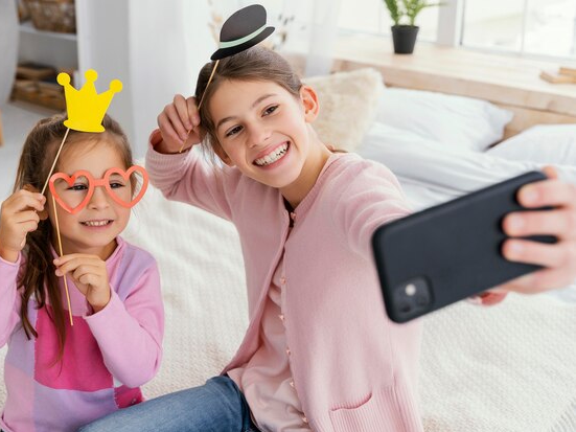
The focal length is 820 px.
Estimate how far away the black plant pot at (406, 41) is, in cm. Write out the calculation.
Endpoints: (405, 24), (405, 54)
Actual span ≈ 11.4 cm
Span in the image = 54 − 24 = 30 px
Depth = focal length × actual span ÷ span in the image = 820 × 11.4 ÷ 30 = 311.6 cm
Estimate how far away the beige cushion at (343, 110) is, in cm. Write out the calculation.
Endpoints: (350, 71), (349, 152)
Actual span ≈ 25.0 cm
Span in the image = √((350 − 349)² + (152 − 71)²) = 81 px
Depth = focal length × actual span ÷ span in the image = 820 × 25.0 ÷ 81 = 253.1 cm
